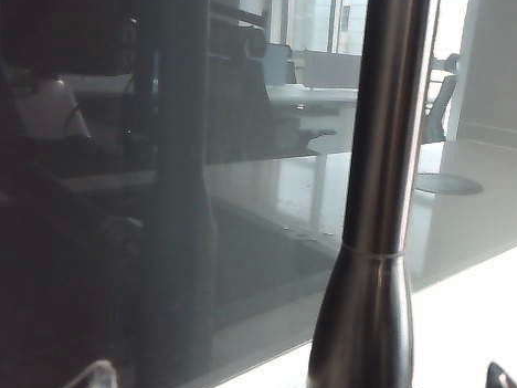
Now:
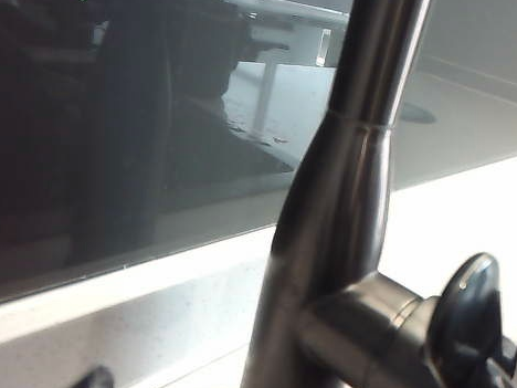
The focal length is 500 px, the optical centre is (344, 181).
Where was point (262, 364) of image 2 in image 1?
out of view
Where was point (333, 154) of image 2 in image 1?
[351, 285]
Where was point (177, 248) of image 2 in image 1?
[227, 374]
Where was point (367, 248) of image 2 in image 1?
[397, 371]
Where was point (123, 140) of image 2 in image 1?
[169, 286]
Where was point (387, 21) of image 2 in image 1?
[382, 164]
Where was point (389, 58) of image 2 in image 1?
[389, 194]
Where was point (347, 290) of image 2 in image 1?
out of view
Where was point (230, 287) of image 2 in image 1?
out of view
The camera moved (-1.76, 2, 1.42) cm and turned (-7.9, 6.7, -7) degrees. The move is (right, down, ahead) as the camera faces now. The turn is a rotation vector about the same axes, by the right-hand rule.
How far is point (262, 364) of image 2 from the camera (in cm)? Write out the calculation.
Match in image 1: out of view, so can't triangulate
Depth ≈ 18.9 cm
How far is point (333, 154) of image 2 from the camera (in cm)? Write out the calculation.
Match in image 1: (351, 285)
Lens distortion: small
Corrected for the turn = (351, 285) rotated by (7.9, -6.7, 7) degrees = (284, 212)
Shift in y = 212 - 154 = 58 px
Pixels from centre = 212 - 181 = 31 px
Depth = (focal length * move down - pixels from centre * move ahead) / shift = (500 * 2 - 31 * 1.42) / 58 = (1000 - 44.02) / 58 = 955.98 / 58 = 16.5 cm
